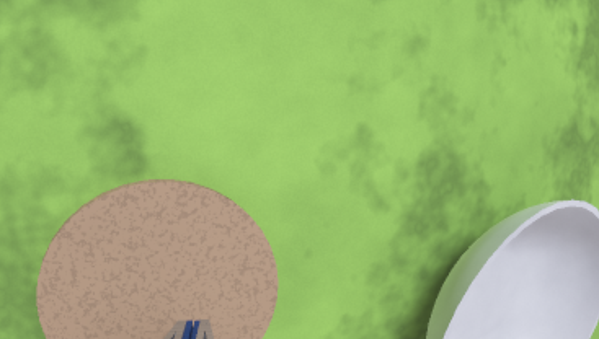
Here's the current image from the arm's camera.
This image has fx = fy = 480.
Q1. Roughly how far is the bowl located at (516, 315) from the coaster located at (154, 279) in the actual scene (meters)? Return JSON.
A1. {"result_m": 0.219}

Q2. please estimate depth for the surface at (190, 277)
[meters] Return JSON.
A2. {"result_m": 0.182}

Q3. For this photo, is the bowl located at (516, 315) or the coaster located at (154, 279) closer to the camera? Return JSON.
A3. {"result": "coaster"}

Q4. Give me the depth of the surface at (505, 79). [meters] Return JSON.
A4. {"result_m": 0.228}

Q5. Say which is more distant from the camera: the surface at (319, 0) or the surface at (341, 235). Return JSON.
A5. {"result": "surface at (341, 235)"}

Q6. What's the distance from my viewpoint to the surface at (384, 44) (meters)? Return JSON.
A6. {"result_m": 0.197}

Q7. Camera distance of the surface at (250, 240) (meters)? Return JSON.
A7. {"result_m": 0.189}

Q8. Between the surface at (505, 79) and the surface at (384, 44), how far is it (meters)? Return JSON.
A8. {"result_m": 0.075}

